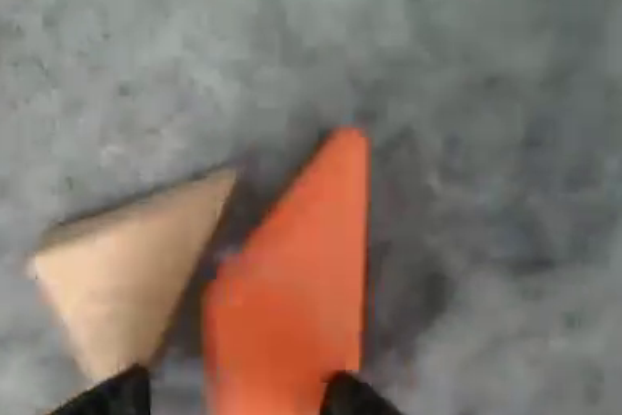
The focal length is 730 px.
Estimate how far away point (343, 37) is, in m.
0.106
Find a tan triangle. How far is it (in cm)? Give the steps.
Pixel: (126, 270)
Opposite edges: (126, 204), (169, 325)
Size in the image = sqrt((169 - 126)**2 + (325 - 204)**2) = 128 px
Actual size ~ 2.1 cm
Distance from the camera = focal length * actual size / size in the image = 730 * 2.1 / 128 = 12.0 cm
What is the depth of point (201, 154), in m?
0.114
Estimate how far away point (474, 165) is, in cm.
11.3
